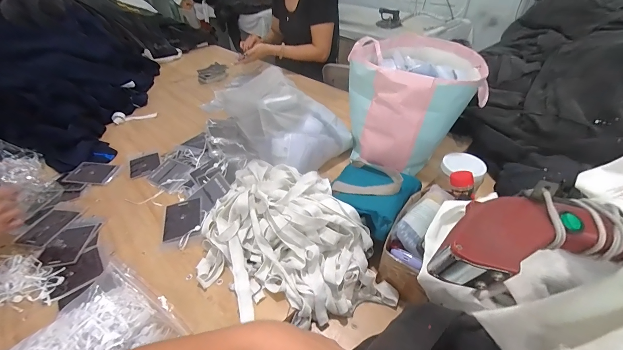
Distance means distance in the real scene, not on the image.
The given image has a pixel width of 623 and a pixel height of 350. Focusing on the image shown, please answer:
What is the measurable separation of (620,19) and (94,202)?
1.457m

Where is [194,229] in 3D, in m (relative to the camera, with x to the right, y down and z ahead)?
(-0.251, 0.116, 0.595)

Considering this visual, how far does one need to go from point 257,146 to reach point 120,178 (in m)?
0.392

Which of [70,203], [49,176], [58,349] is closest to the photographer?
[58,349]

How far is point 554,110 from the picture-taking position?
0.723m

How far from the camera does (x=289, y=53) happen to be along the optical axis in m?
1.283

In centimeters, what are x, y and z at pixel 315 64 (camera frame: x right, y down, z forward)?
(2.1, -52.5, 131.5)

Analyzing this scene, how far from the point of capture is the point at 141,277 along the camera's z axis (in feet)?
1.638

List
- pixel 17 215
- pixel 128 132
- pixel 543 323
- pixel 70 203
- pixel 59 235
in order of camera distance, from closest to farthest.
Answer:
pixel 543 323 < pixel 17 215 < pixel 59 235 < pixel 70 203 < pixel 128 132

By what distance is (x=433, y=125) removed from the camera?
0.637m

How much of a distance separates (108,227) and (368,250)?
0.574 metres

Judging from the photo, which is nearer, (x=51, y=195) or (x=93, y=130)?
(x=51, y=195)

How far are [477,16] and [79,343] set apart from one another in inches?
109.31

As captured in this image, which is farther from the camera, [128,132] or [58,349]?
[128,132]

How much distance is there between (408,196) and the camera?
59.1cm

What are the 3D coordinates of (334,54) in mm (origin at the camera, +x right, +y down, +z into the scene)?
(116, -615, 1418)

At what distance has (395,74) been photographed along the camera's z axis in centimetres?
59.6

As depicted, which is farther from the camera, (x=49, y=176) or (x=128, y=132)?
(x=128, y=132)

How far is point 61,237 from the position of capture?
0.608 metres

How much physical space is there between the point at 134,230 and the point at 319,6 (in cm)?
119.6

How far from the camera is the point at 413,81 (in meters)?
0.588

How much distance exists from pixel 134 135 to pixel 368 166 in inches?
31.14

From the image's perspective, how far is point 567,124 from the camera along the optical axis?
0.691 metres
